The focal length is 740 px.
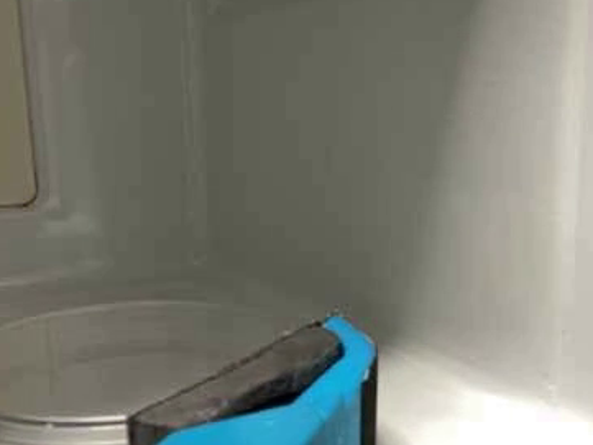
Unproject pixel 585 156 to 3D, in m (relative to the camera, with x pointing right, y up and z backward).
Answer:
(0.067, 0.015, -0.171)

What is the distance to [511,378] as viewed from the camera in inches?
7.85

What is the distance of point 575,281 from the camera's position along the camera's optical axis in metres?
0.177

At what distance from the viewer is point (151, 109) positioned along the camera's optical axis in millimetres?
345

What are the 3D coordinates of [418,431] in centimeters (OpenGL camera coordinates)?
(3.1, -5.3, -18.6)

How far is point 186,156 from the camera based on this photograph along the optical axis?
354 millimetres

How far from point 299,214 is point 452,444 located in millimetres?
124

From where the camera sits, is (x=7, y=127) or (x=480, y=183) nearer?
(x=480, y=183)

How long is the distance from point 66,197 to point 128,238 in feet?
0.110

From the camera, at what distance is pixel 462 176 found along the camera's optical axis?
0.206m

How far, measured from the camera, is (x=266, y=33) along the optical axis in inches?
11.22

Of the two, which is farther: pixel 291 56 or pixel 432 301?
pixel 291 56

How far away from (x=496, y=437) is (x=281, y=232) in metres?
0.135

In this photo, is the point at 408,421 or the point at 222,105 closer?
the point at 408,421

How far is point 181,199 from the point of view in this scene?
1.176 ft

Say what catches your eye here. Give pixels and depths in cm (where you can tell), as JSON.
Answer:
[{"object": "clear round petri dish", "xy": [78, 380]}, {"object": "incubator", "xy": [457, 199], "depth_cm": 20.8}]

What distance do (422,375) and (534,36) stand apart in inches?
3.99

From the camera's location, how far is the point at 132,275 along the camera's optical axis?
0.345 meters
